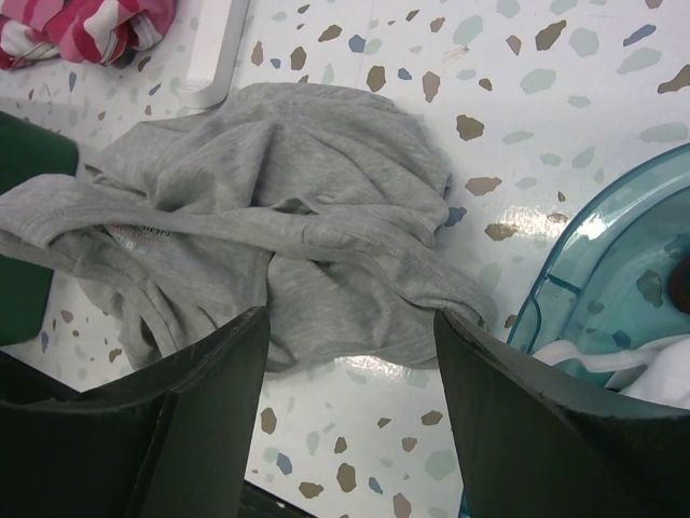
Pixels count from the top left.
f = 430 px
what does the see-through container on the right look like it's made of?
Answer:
it looks like it's made of clear tinted plastic.
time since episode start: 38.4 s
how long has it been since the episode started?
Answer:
38.4 s
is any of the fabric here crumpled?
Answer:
yes, it is
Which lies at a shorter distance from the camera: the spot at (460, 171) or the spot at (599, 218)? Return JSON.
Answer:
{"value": "spot at (599, 218)"}
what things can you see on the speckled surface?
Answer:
grey garment, pink and white striped cloth, clear teal container, dark green object, white bar-like object
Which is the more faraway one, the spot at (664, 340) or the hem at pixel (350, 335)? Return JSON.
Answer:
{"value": "hem at pixel (350, 335)"}
